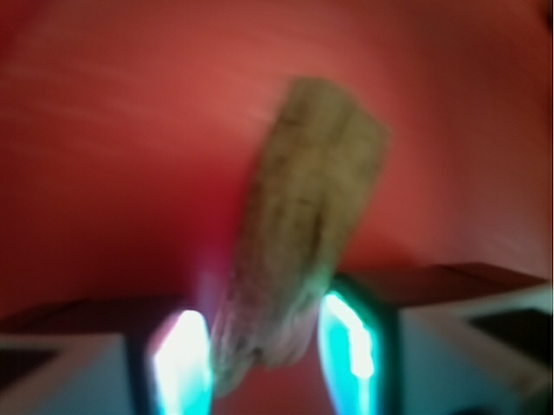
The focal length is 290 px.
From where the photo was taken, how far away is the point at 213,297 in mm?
65

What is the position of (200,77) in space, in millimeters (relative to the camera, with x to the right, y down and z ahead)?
(-14, -30, 62)

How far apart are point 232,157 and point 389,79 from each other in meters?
0.041

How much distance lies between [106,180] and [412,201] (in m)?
0.072

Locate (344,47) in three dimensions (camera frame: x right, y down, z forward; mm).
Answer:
(19, -38, 64)

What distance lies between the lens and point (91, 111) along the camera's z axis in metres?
0.060

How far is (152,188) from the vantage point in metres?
0.063

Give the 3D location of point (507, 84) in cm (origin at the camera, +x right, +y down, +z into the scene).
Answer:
(6.5, -3.4, 6.8)

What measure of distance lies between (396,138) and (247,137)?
3.5 cm

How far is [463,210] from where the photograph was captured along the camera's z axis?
0.071m

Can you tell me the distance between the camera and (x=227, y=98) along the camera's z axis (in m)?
0.063

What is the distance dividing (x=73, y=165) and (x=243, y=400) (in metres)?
0.069

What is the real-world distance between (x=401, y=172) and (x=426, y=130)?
0.012m

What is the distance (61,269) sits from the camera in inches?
2.50

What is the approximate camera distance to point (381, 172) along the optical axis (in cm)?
6.7

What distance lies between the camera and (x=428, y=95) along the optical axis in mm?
67

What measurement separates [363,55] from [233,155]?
38 mm

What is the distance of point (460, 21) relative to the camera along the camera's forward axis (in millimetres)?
66
